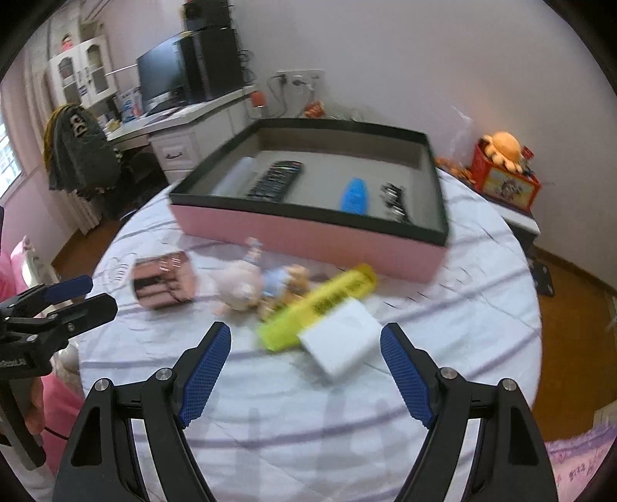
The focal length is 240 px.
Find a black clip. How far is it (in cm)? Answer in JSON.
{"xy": [393, 197], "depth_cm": 24.7}
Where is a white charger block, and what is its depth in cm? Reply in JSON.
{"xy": [343, 343], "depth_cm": 14.8}
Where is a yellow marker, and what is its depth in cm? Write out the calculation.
Location: (319, 304)
Endpoints: (260, 344), (376, 275)
Apparent span = sqrt((376 - 260)^2 + (344 - 275)^2) = 135 px
Actual span ≈ 10.6 cm
Distance = focal length * actual span / apparent span = 240 * 10.6 / 135 = 18.8 cm
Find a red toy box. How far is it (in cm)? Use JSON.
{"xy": [501, 181], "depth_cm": 68.8}
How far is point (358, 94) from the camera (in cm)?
87.8
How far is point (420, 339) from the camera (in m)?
0.160
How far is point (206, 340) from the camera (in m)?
0.095
